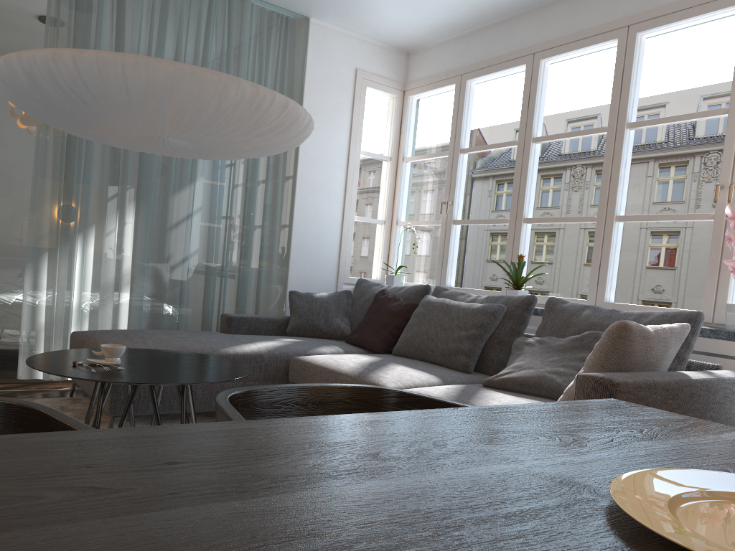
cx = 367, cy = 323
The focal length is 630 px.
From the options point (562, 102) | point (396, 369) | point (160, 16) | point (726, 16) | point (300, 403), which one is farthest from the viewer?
point (726, 16)

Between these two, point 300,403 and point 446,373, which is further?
point 446,373

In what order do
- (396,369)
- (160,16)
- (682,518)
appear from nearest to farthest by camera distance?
(682,518)
(396,369)
(160,16)

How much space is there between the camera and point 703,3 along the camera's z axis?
330 centimetres

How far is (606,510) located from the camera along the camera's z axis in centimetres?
66

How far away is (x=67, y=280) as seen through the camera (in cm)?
400

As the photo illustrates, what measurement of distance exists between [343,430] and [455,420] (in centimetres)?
22

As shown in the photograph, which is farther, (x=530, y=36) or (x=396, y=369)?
(x=530, y=36)

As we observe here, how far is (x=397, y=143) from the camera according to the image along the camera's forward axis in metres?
5.34

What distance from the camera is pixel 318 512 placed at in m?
0.58

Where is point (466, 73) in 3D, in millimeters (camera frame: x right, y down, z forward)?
(740, -1859, 4723)

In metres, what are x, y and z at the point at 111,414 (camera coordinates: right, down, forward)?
(-1.26, 0.45, 3.14)

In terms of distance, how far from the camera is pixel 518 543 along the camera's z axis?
553 millimetres

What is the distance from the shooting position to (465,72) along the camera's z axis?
473cm

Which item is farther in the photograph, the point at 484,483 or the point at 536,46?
the point at 536,46

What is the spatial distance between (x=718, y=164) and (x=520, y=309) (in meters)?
59.0

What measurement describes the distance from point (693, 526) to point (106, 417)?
3313 millimetres

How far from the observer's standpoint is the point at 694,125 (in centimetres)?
5456

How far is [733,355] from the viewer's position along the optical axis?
283cm

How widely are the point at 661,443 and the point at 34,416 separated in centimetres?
94

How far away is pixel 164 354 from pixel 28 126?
197cm

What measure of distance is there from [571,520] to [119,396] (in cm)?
290

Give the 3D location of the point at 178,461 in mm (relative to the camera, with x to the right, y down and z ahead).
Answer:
(-205, 150, 689)
